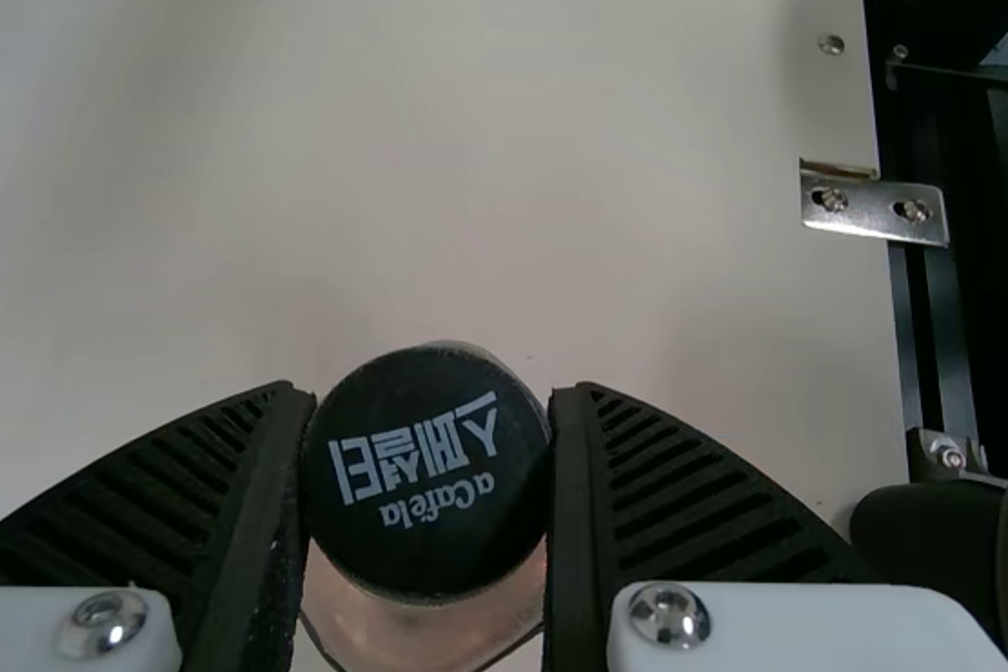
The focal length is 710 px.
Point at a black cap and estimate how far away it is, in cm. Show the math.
Pixel: (429, 440)
Edge pixels: (426, 345), (426, 598)
Apparent size = 598 - 345 = 253 px
Real size ~ 3.8 cm
Distance = focal length * real size / apparent size = 710 * 3.8 / 253 = 10.7 cm
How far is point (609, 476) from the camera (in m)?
0.099
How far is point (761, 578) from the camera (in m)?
0.081
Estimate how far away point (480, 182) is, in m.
0.324
